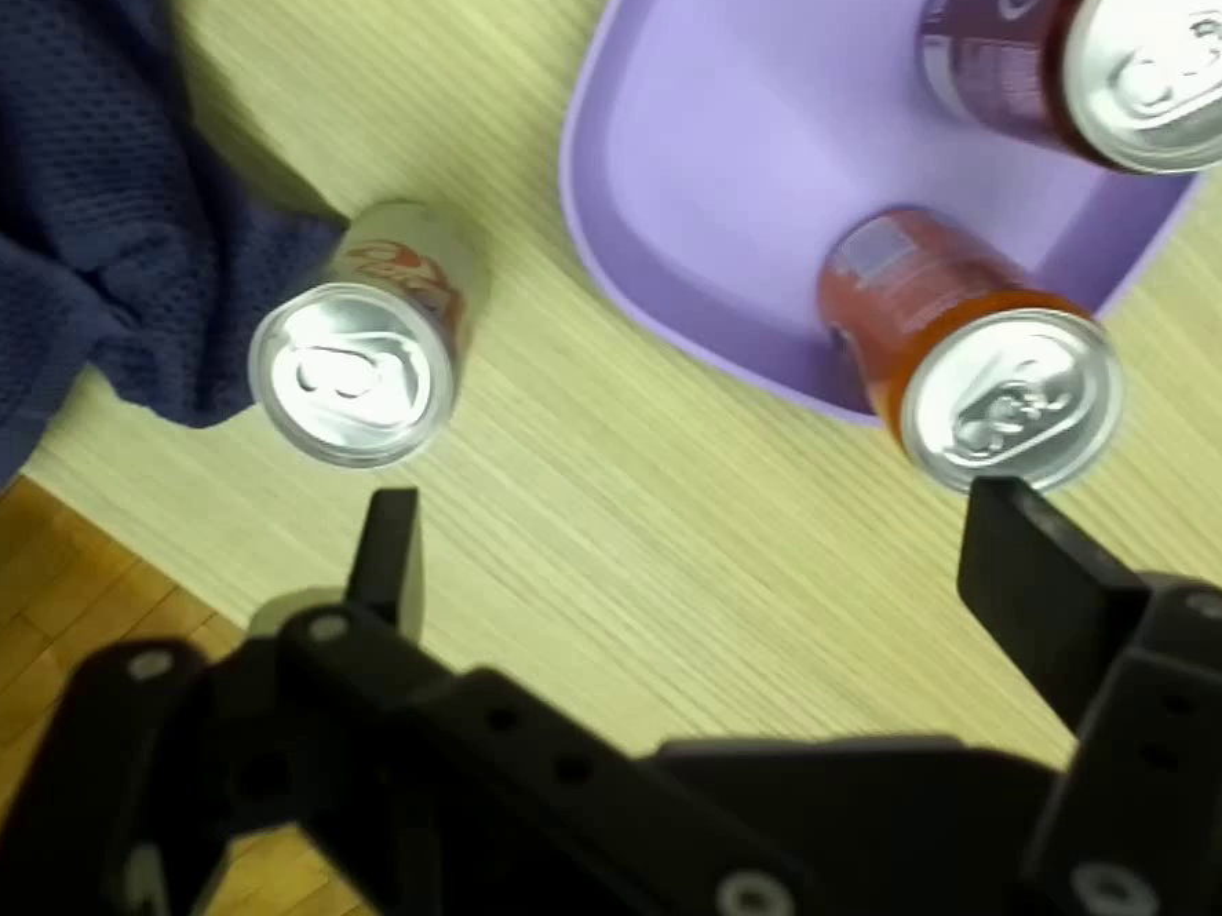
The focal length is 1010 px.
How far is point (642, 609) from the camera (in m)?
0.400
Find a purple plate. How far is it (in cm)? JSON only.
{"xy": [761, 128], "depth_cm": 32.8}
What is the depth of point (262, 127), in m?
0.342
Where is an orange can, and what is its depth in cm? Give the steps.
Location: (987, 362)
Edges: (902, 445), (1022, 273)
Span in pixels = sqrt((1022 - 902)^2 + (445 - 273)^2) = 210 px
Real span: about 5.3 cm
Distance from the camera = focal length * real span / span in pixels = 1010 * 5.3 / 210 = 25.5 cm
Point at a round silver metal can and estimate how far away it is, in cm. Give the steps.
Location: (1011, 411)
Edges: (904, 399), (1124, 399)
Span in pixels = 1124 - 904 = 220 px
Real span: about 5.2 cm
Distance from the camera = focal length * real span / span in pixels = 1010 * 5.2 / 220 = 23.9 cm
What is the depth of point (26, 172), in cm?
31.1
